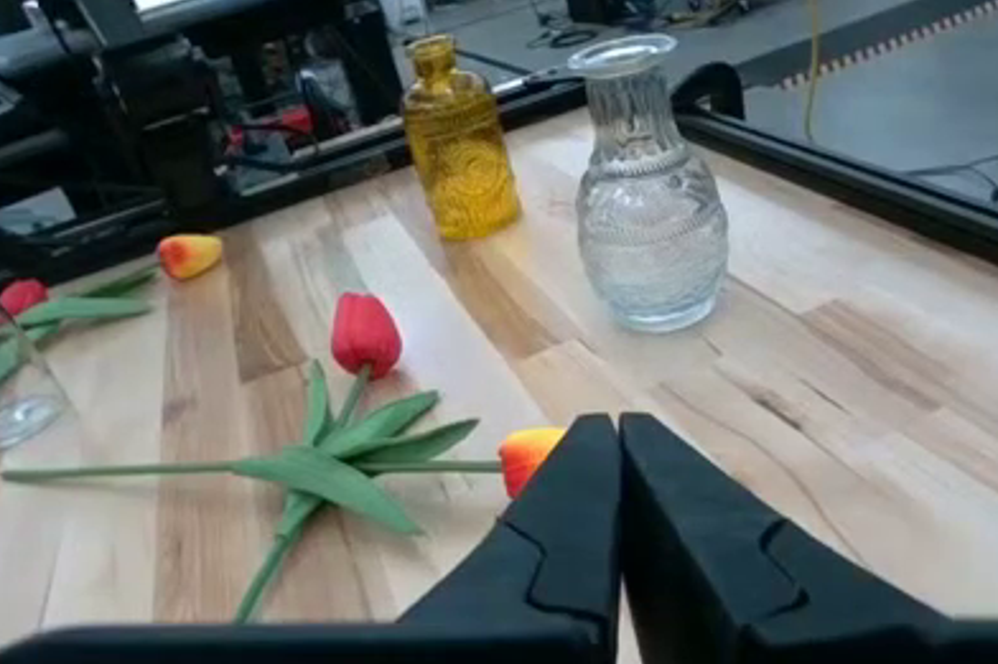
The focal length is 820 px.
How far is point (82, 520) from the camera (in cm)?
37.2
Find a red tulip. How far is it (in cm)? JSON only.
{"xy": [365, 344], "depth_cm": 40.7}
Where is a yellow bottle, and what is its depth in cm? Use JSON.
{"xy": [451, 108], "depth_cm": 52.5}
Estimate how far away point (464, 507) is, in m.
0.325
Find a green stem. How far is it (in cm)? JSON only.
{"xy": [225, 464], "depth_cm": 36.6}
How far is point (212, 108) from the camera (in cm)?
67.8
